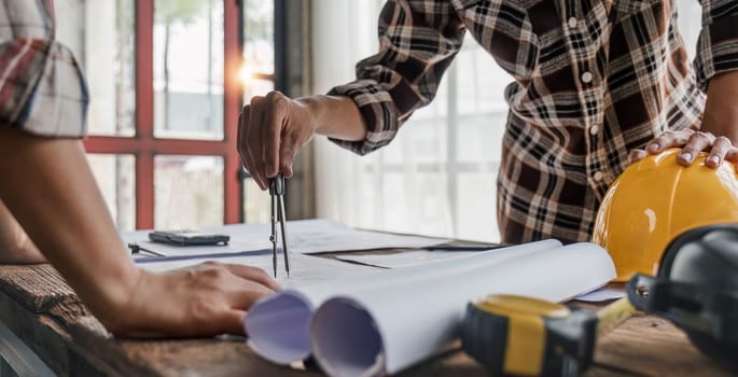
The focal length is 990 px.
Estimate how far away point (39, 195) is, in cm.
116.0
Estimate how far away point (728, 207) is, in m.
1.372
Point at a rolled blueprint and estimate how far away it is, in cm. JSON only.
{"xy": [298, 304], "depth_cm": 113.1}
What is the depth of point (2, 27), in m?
1.161
